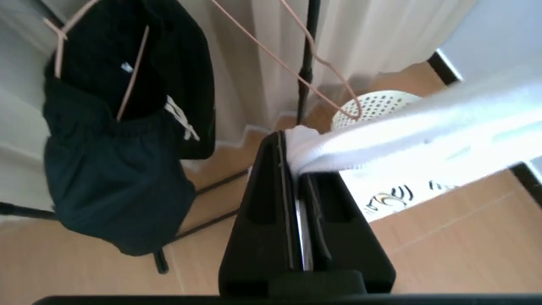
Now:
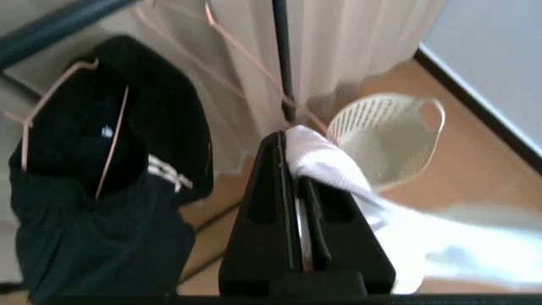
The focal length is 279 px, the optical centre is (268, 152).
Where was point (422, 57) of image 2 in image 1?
[438, 62]
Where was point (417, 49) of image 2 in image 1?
[434, 53]
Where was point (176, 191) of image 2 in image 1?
[186, 138]
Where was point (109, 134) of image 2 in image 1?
[129, 69]
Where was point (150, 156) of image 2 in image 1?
[168, 95]
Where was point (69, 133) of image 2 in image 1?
[95, 58]
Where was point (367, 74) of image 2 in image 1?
[381, 70]
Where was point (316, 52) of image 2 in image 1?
[336, 36]
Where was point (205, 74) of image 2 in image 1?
[226, 37]
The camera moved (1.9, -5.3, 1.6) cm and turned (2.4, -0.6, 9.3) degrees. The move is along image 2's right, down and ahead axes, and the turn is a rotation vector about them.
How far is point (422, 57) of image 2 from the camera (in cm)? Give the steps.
In image 1: (438, 62)
Lens distortion: small
Corrected for the turn = (438, 62) rotated by (-2.4, 0.6, -9.3) degrees = (424, 48)
Parallax in y = 48 - 57 = -9 px, too small to triangulate
Depth: about 155.5 cm
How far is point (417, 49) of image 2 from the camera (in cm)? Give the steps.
In image 1: (434, 53)
Lens distortion: small
Corrected for the turn = (434, 53) rotated by (-2.4, 0.6, -9.3) degrees = (418, 40)
Parallax in y = 40 - 49 = -9 px, too small to triangulate
Depth: about 154.3 cm
